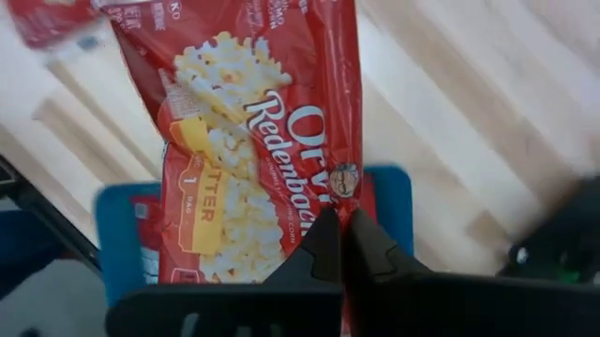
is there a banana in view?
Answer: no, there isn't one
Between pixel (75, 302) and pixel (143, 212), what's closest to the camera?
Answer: pixel (143, 212)
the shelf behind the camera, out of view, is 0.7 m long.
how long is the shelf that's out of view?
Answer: 0.7 m
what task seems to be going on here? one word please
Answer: grasping
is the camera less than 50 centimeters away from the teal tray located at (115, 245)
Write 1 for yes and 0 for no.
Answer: 1
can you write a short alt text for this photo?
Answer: a black gripper at a red bag of orville redenbacher's butter popcorn above a blue bin.
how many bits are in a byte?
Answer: eight bits
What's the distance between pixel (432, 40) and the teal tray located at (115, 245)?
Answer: 33.5 centimeters
